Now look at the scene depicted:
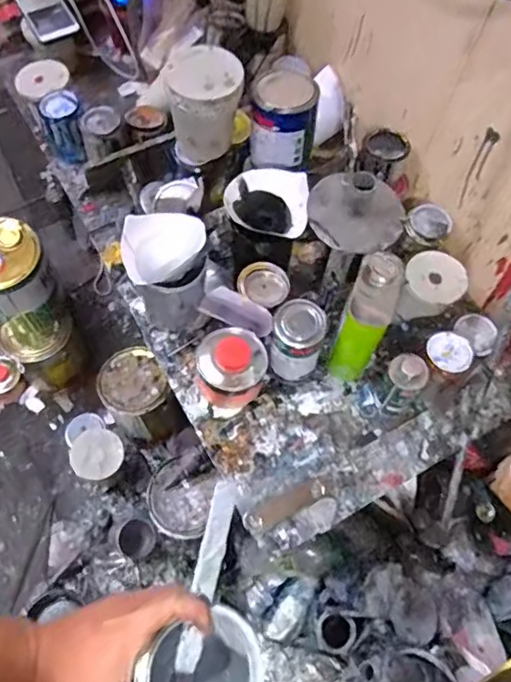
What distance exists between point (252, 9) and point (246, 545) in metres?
1.038

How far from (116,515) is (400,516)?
25.83 inches

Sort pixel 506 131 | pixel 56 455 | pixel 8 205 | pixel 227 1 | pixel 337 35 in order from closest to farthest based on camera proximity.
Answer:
pixel 506 131 → pixel 337 35 → pixel 227 1 → pixel 56 455 → pixel 8 205

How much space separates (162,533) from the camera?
1172mm

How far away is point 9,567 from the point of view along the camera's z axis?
1.242 metres

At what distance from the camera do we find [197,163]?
2.952 feet

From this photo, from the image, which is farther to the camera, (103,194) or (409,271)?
(103,194)

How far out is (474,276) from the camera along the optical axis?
906 millimetres

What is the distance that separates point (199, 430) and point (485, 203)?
0.544 m

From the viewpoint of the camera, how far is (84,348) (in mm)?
1427

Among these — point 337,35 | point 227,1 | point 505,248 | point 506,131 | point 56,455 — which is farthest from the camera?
point 56,455

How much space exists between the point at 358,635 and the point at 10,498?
0.826m

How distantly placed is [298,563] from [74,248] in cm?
105.4

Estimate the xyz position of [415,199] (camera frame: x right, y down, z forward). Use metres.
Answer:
(0.274, -0.242, 0.968)

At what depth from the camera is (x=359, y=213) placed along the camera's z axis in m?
0.638

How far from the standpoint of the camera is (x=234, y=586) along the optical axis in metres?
1.173

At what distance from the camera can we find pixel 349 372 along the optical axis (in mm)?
863

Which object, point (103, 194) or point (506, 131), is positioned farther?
point (103, 194)

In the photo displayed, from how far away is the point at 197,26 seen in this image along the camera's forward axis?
3.500ft

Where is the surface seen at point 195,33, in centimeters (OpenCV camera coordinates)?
(-11.1, -57.1, 104.7)

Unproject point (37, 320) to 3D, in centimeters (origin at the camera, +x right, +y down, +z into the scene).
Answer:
(-49.1, -4.7, 126.7)

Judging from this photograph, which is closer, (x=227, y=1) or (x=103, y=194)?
(x=103, y=194)

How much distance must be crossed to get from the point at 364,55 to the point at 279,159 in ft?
0.785
